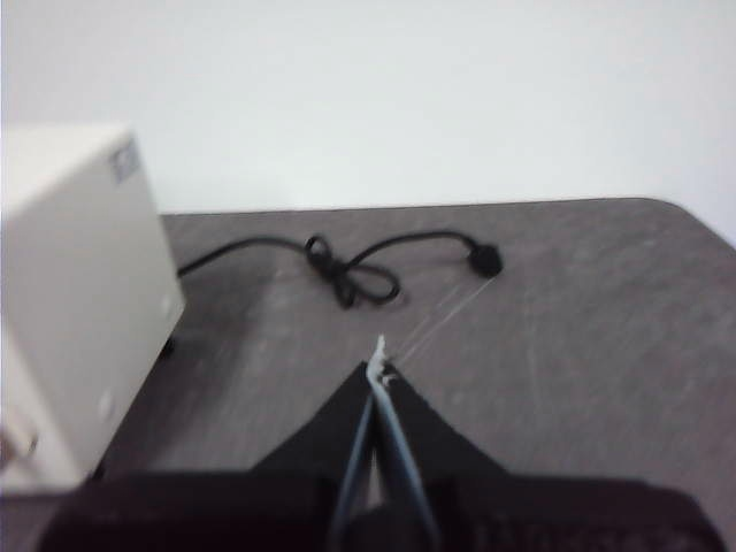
<question>How far is pixel (159, 408) from me, looking through this camera (cm)?</question>
<answer>41.7</answer>
<question>How distant is pixel (561, 121) from pixel (357, 491) (cm)?</question>
<answer>69.6</answer>
<question>What depth does the camera see pixel (63, 22) at (cm)?</question>
<answer>62.9</answer>
<question>Need the closer of pixel (454, 350) and pixel (561, 121) to the camera.</question>
<answer>pixel (454, 350)</answer>
<question>What distance is there between pixel (191, 171) and pixel (63, 22) (cm)?</question>
<answer>22.6</answer>
<question>I need to know which is nearer the camera, pixel (191, 171) or pixel (357, 491).</question>
<answer>pixel (357, 491)</answer>
<question>What's the straight distance from pixel (159, 408) over to pixel (454, 350) (cm)?</question>
<answer>25.4</answer>
<question>So is pixel (132, 366) further from the camera than 30 centimeters, would you say? Answer yes or no.</question>
<answer>Yes</answer>
